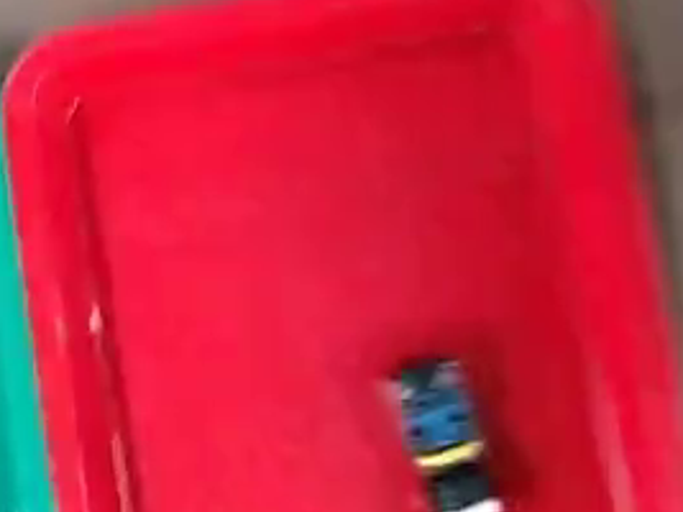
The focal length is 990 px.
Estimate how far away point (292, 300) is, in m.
0.45
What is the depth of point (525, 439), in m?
0.43
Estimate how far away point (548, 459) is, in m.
0.43
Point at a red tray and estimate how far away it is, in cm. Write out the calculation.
Pixel: (285, 195)
Edges: (49, 439), (669, 331)
Size in the image = √((669 - 49)² + (439 - 331)²) = 629 px
Actual size ≈ 26.3 cm
Distance from the camera = focal length × actual size / size in the image = 990 × 26.3 / 629 = 41.4 cm
